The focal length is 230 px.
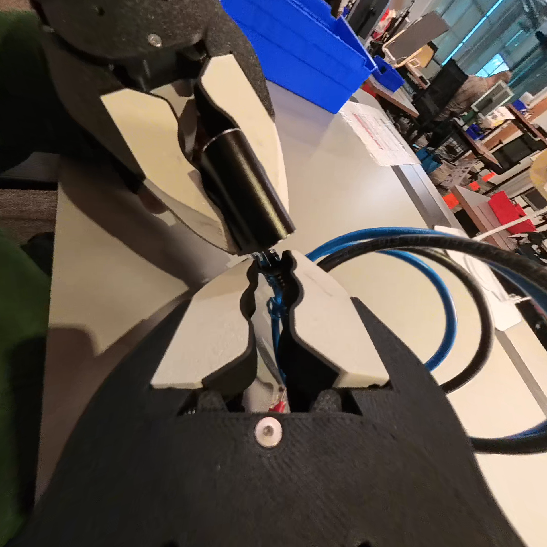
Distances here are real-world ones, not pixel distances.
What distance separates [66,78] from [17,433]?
23.4 centimetres

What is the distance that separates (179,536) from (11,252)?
292 mm

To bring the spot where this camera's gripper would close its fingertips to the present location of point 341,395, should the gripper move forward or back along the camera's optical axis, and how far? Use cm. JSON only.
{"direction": "back", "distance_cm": 8.2}

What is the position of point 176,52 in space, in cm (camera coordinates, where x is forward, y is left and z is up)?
(11.6, 4.9, 11.2)

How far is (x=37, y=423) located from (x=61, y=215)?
6.28 inches

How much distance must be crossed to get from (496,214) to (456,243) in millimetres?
2182

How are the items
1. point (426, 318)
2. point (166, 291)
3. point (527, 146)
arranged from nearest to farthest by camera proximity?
1. point (166, 291)
2. point (426, 318)
3. point (527, 146)

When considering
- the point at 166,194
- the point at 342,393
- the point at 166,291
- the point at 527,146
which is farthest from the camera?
the point at 527,146

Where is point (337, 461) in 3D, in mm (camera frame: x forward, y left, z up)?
(45, -13, -37)

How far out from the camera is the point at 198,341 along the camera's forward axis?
0.248 feet

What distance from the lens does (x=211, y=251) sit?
0.204 meters

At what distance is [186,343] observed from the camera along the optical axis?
0.075m

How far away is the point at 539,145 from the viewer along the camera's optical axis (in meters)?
4.077

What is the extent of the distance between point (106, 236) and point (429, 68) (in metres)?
7.112

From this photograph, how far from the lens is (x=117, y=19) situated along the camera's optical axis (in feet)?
0.344

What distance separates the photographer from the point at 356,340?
0.076 meters

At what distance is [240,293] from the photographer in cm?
9.7

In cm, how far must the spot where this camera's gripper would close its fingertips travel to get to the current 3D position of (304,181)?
22.6

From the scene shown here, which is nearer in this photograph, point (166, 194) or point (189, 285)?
point (166, 194)

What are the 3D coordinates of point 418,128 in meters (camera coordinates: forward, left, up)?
(3.424, -2.162, 2.162)

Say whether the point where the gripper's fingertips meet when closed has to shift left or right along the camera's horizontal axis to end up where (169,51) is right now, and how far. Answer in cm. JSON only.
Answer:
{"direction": "left", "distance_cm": 5.0}

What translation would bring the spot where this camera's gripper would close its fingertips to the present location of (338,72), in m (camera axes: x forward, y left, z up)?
(0.279, -0.122, 0.363)

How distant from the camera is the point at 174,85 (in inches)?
5.25

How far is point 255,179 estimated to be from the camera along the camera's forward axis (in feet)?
0.346

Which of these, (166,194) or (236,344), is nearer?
(236,344)

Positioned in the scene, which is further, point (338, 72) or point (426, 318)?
point (338, 72)

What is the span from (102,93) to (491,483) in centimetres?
44.3
